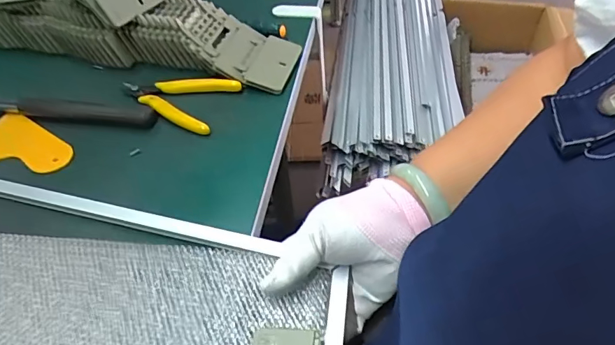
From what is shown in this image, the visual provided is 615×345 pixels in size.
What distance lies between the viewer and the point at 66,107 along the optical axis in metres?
0.461

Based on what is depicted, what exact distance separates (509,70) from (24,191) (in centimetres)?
97.2

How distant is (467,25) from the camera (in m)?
0.989

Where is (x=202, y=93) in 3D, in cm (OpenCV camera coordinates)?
(-11.0, -8.3, 48.1)

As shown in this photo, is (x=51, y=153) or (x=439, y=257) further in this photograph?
(x=51, y=153)

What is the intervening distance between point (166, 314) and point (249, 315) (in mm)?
58

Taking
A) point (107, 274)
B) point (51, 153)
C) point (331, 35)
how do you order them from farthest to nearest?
point (331, 35) > point (51, 153) > point (107, 274)

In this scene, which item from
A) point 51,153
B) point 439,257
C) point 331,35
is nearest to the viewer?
point 439,257

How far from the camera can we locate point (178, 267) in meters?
0.336

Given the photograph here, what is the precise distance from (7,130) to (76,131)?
6.8 centimetres

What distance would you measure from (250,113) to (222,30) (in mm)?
114

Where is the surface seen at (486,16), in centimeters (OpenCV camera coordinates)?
(40.6, -35.4, 99.5)

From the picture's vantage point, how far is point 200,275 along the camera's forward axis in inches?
13.10

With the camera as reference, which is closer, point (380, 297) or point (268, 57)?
point (380, 297)

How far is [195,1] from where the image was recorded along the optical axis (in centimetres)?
51.5

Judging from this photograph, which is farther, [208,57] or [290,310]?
[208,57]

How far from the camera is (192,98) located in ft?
1.574

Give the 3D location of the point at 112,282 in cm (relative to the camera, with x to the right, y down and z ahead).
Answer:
(-14.1, 8.1, 33.3)

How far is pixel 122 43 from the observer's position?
498mm

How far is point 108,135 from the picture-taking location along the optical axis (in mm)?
442

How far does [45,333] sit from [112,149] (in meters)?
0.183

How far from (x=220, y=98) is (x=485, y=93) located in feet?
2.258

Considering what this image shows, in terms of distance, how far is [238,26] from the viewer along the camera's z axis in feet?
1.704
